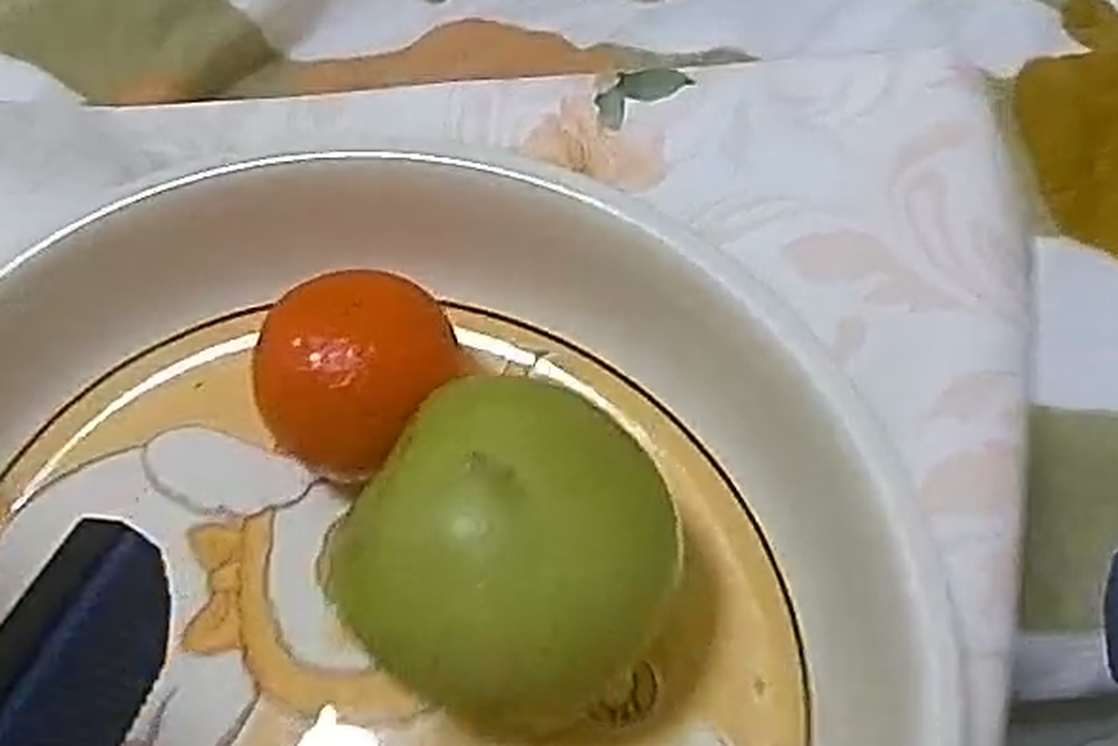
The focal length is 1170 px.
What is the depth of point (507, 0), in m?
0.533
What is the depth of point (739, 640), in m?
0.187
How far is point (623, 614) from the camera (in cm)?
15.3
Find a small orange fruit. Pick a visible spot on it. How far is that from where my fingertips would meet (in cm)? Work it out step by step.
Where the fingertips would meet: pixel (636, 538), depth ≈ 12.9 cm
Small orange fruit: pixel (355, 354), depth ≈ 18.7 cm
Forward = object depth − fingertip depth = 18.7 − 12.9 = 5.8 cm
Right of the fingertips ≈ -4.5 cm
Down from the fingertips ≈ -1.4 cm
Straight-line distance = √(forward² + right² + down²) = √(5.8² + (-4.5)² + (-1.4)²) = 7.5 cm
